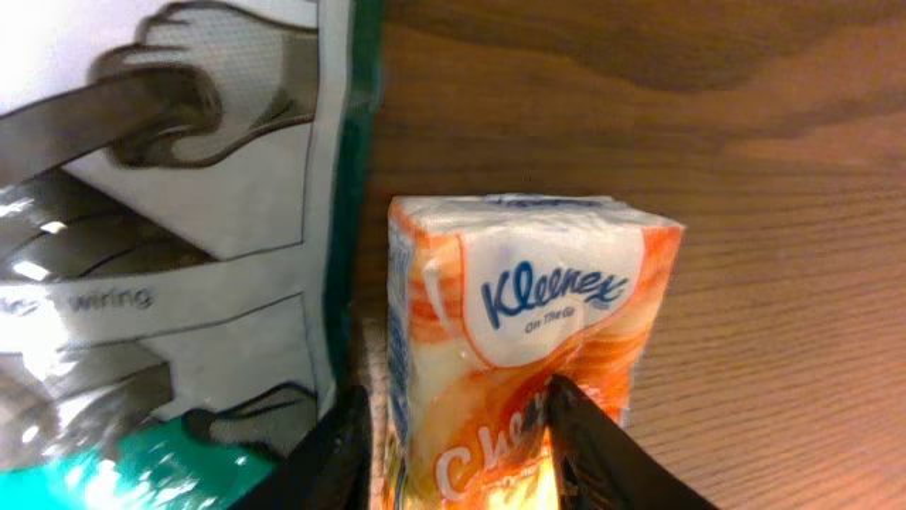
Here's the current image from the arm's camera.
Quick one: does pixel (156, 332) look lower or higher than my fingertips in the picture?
higher

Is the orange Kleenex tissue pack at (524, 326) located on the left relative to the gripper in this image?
no

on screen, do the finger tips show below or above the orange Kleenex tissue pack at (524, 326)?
below

